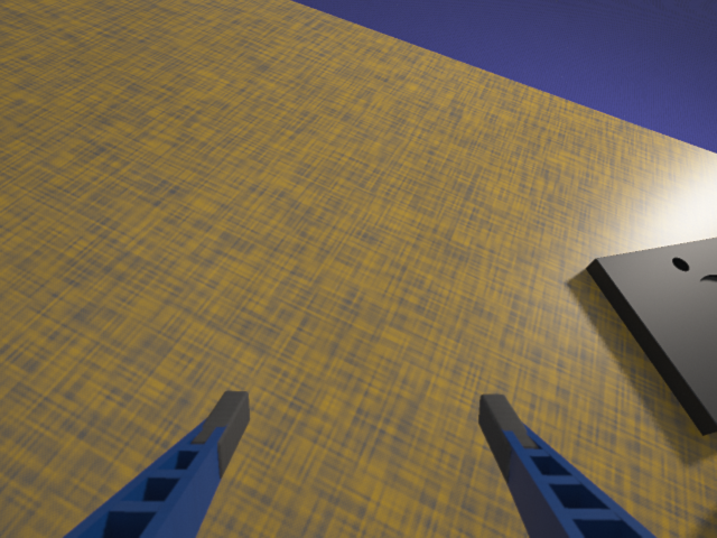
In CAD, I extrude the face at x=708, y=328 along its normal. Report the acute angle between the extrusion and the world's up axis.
0 degrees
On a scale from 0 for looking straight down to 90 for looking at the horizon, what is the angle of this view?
36 degrees
